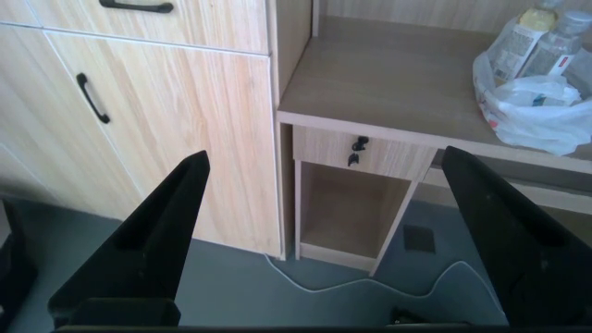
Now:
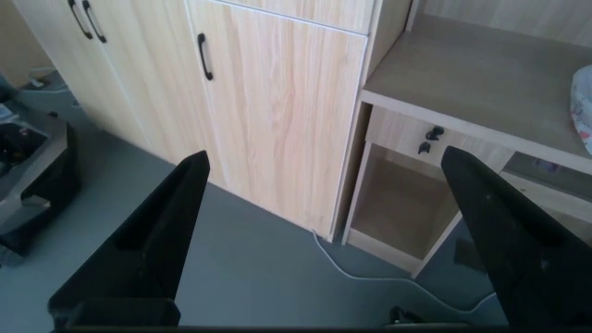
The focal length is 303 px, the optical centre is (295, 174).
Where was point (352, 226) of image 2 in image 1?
[302, 240]
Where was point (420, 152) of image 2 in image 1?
[350, 163]
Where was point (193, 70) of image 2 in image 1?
[84, 115]
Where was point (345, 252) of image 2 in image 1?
[301, 266]
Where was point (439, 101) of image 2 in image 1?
[358, 109]
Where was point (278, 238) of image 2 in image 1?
[229, 269]
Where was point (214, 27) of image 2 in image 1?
[93, 64]
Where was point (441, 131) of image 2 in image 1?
[366, 140]
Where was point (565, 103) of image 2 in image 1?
[471, 91]
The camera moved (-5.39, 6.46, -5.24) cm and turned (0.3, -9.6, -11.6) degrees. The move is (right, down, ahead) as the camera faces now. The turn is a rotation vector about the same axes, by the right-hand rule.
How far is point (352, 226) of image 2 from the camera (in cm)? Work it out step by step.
Match in image 1: (302, 240)
Lens distortion: small
With the camera's turn undone = (302, 240) rotated by (-0.3, 9.6, 11.6) degrees = (339, 248)
Shift in y = 248 - 226 = 22 px
Pixels from centre = 248 - 174 = 74 px
Depth = (focal length * move down - pixels from centre * move ahead) / shift = (303 * 6.46 - 74 * (-5.24)) / 22 = (1957.38 - (-387.76)) / 22 = 2345.14 / 22 = 106.6 cm
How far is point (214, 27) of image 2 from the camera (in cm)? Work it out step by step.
Match in image 1: (93, 64)
Lens distortion: small
With the camera's turn undone = (93, 64) rotated by (-0.3, 9.6, 11.6) degrees = (182, 45)
Shift in x = 182 - 214 = -32 px
Pixels from centre = 182 - 295 = -113 px
Depth = (focal length * move right - pixels from centre * move ahead) / shift = (303 * (-5.39) - (-113) * (-5.24)) / (-32) = (-1633.17 - 592.12) / (-32) = -2225.29 / (-32) = 69.5 cm
